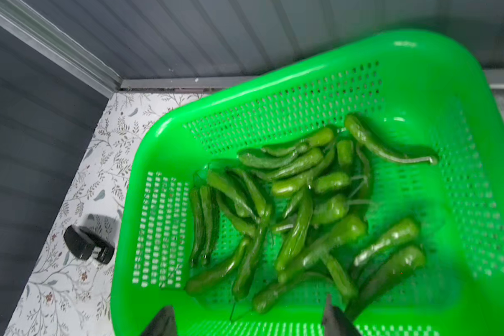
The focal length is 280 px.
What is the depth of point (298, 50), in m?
0.405
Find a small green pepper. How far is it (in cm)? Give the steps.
Pixel: (203, 282)
Edges: (188, 293), (247, 246)
Apparent span = √((247 - 188)² + (293 - 246)²) = 75 px
Actual span ≈ 9.4 cm
Depth = focal length × actual span / apparent span = 280 × 9.4 / 75 = 35.1 cm
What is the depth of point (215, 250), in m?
0.379
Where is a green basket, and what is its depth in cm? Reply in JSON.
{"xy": [470, 331], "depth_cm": 20.7}
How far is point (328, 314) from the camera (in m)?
0.092
